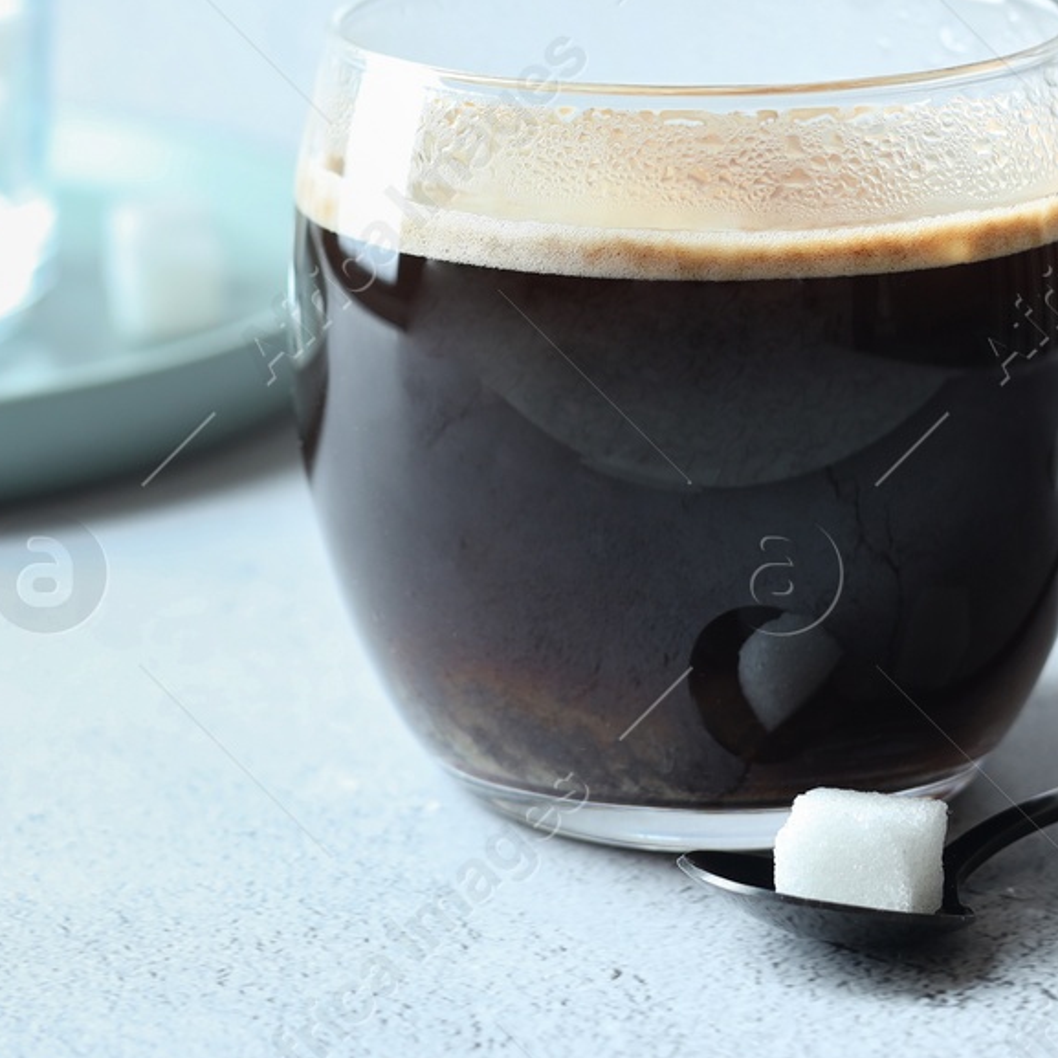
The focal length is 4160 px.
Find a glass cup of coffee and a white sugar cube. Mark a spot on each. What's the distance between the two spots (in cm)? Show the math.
Glass cup of coffee: at (708, 378), depth ≈ 42.4 cm
White sugar cube: at (864, 849), depth ≈ 42.2 cm
Offset across the image ≈ 5.0 cm
Depth offset = 42.4 − 42.2 = 0.2 cm
Total distance = √(offset across the image² + depth offset²) = √(5.0² + 0.2²) = 5.0 cm
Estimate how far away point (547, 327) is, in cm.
42.7
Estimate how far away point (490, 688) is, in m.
0.442
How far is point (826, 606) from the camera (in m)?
0.430
